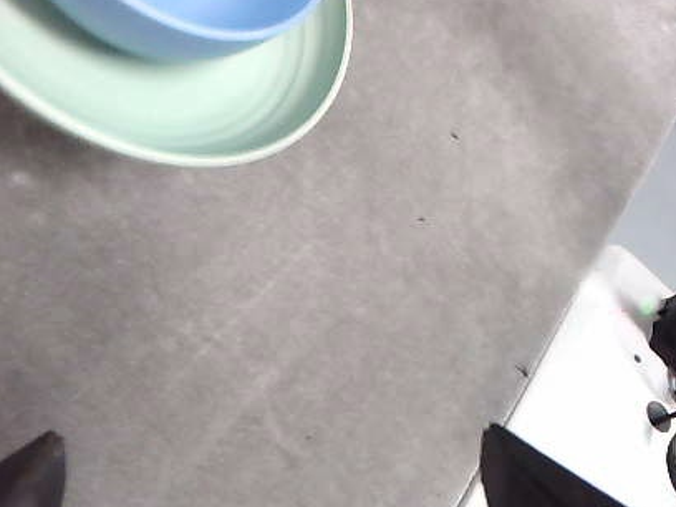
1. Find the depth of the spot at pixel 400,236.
17.6in
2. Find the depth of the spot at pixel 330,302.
15.7in
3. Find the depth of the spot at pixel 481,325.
17.6in
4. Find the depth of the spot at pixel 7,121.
13.5in
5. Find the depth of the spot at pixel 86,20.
12.4in
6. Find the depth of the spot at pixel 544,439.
17.0in
